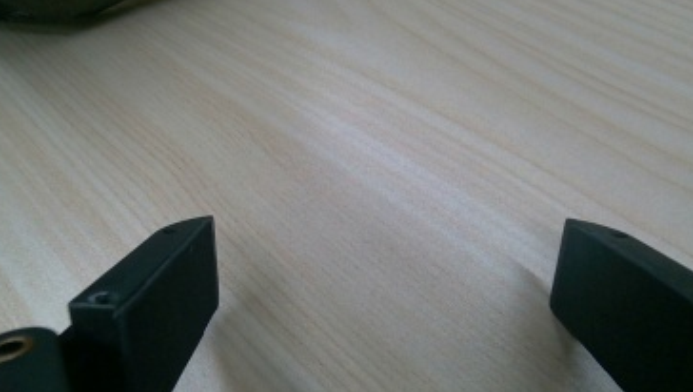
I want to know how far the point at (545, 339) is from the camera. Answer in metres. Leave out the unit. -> 0.098
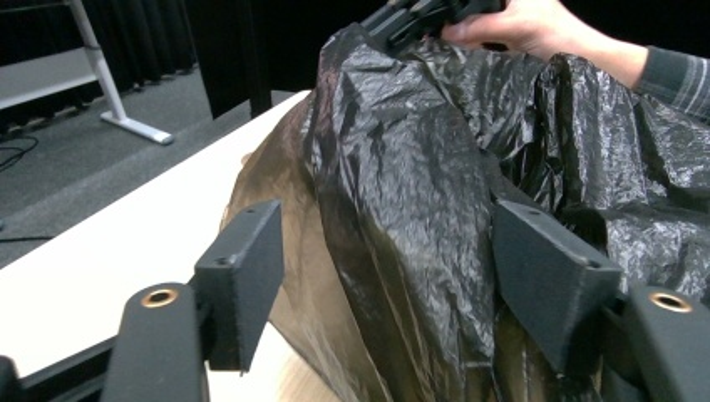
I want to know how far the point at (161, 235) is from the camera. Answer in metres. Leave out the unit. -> 0.389
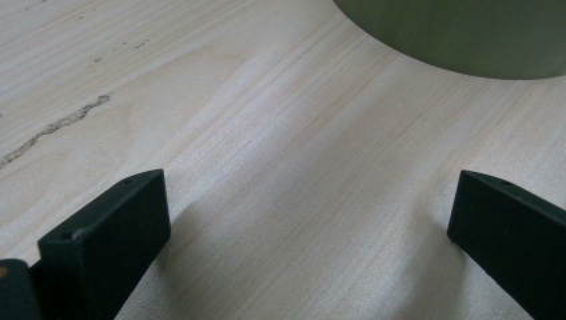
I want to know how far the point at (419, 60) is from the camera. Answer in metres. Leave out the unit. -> 0.133
